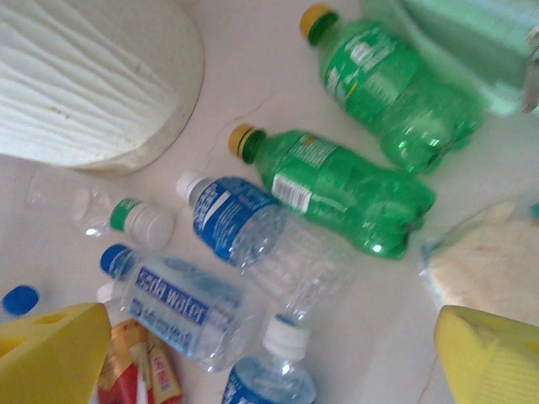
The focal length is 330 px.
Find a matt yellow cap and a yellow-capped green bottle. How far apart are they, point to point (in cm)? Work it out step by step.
Matt yellow cap: at (244, 130), depth ≈ 27.1 cm
Yellow-capped green bottle: at (419, 117), depth ≈ 20.4 cm
Gap in the image plane ≈ 11.3 cm
Depth gap = 27.1 - 20.4 = 6.7 cm
Total distance = sqrt(gap in the image plane^2 + depth gap^2) = sqrt(11.3^2 + 6.7^2) = 13.1 cm
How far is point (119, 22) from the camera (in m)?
0.250
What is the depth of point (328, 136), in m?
0.285
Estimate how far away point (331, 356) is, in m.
0.251
